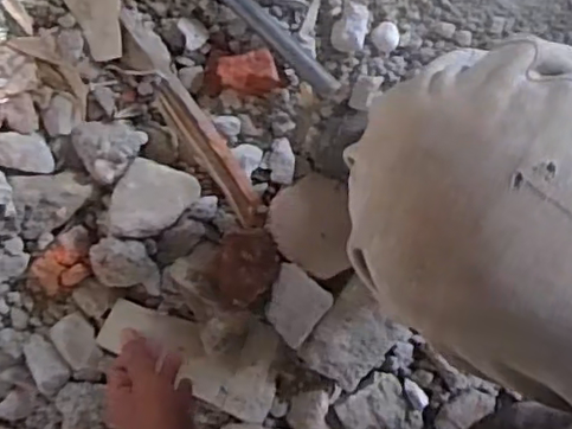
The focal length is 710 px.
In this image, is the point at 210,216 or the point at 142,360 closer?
the point at 142,360

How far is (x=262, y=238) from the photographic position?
704mm

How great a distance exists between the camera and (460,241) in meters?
0.274

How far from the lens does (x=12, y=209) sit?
70.9 centimetres

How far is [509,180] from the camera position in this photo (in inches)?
10.48

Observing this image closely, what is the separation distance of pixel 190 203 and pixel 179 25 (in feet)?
0.575

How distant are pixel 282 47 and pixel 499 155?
1.452 ft

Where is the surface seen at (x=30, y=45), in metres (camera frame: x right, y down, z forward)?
(-0.254, -0.168, 0.708)

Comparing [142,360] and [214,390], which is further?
[214,390]

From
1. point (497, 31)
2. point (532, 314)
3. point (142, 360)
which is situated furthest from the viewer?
point (497, 31)

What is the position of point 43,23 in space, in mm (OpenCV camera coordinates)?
(-240, -189, 706)

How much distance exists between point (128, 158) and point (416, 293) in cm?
47.9

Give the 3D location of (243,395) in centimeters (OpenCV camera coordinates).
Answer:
(-4.5, 19.0, 74.6)

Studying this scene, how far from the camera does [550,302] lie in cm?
27.4

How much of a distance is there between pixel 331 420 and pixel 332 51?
37.8 centimetres

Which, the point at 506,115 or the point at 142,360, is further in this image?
the point at 142,360

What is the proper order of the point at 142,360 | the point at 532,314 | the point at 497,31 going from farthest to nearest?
the point at 497,31, the point at 142,360, the point at 532,314

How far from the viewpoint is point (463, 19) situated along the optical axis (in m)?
0.696

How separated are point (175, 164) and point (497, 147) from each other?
0.504 meters

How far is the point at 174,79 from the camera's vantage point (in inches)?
27.48

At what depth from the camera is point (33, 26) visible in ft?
2.318

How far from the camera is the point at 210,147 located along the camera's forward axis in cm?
71.4

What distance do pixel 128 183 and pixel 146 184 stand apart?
0.018m
